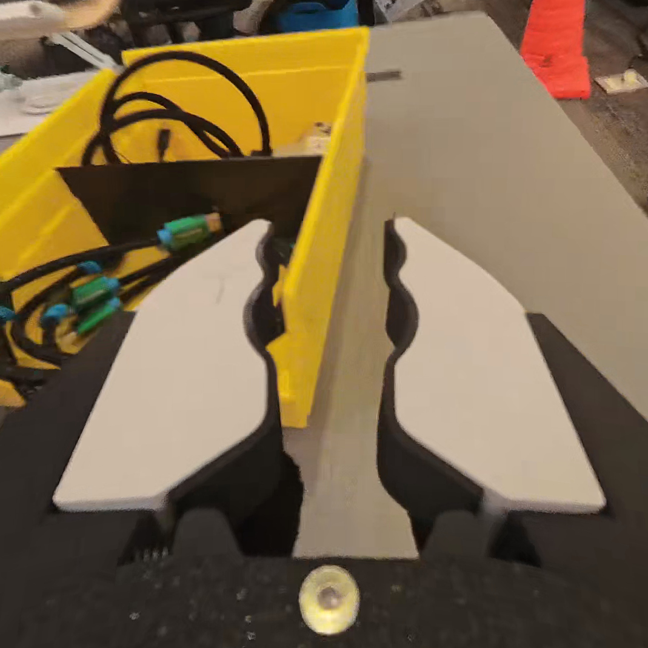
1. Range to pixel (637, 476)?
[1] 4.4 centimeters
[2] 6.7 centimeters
2
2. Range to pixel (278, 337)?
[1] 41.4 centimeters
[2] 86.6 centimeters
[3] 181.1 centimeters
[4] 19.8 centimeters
4
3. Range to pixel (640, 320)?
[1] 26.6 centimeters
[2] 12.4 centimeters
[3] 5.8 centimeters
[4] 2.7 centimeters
1
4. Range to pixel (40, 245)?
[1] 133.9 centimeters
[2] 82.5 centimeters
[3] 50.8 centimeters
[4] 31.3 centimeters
4
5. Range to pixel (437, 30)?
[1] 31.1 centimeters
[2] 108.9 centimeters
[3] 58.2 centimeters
3
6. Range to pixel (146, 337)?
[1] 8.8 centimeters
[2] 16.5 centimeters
1
